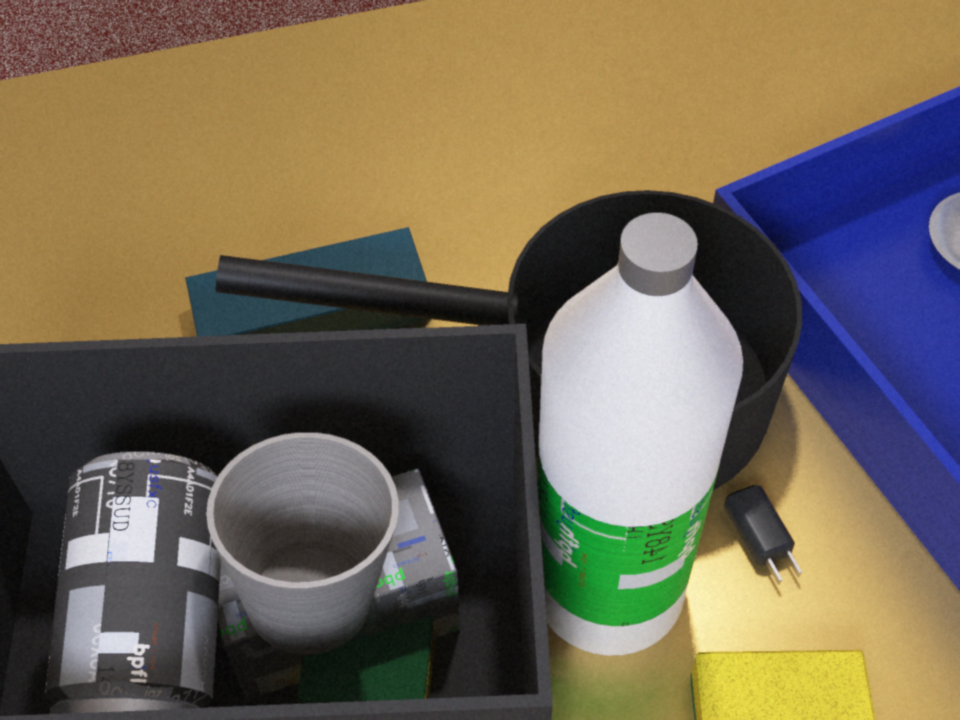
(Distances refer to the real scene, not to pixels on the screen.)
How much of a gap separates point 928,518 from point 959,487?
0.049 meters

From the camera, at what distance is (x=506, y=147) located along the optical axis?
99.5 centimetres

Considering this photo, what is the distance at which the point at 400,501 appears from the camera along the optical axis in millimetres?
740

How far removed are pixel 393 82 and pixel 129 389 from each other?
403 millimetres

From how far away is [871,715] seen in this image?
0.720 m

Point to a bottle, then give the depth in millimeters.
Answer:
(631, 440), 583 millimeters

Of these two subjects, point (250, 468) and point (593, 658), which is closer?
point (250, 468)

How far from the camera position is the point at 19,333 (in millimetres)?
906

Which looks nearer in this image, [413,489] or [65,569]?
[65,569]

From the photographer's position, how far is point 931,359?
2.890 feet

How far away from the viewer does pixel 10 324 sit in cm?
91.0

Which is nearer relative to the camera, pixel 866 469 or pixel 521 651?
pixel 521 651

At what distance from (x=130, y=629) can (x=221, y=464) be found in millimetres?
164

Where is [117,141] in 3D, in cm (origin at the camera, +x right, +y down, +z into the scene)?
(-26.4, -15.9, 100.3)

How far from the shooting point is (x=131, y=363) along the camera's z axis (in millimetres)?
701

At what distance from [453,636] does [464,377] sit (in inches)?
6.19

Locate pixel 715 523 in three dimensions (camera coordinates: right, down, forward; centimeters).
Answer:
(14.0, 9.7, 82.0)

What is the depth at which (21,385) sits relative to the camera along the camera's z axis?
713mm
